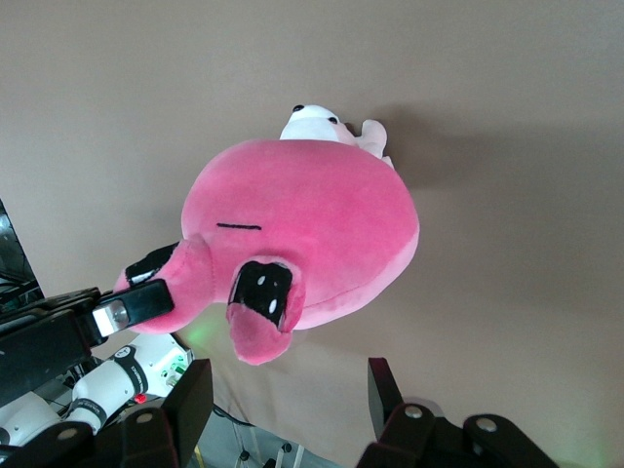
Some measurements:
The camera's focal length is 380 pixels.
**Question:** Which of point 567,47 or point 94,390 is the shorter distance from the camera?
A: point 94,390 B: point 567,47
**Answer:** B

**Question:** Depth estimate for point 589,92, please.
A: 79.1 cm B: 40.6 cm
**Answer:** B

**Question:** Tell me if point 338,304 is beyond 40 cm from the camera.
A: No B: Yes
**Answer:** A

**Question:** Check which of point 56,159 and point 337,148 is farther from the camera.
A: point 56,159 B: point 337,148
**Answer:** A

**Question:** From this vantage point, how far off is point 534,178?
A: 46.3 cm B: 74.8 cm C: 28.7 cm D: 17.7 cm
**Answer:** A

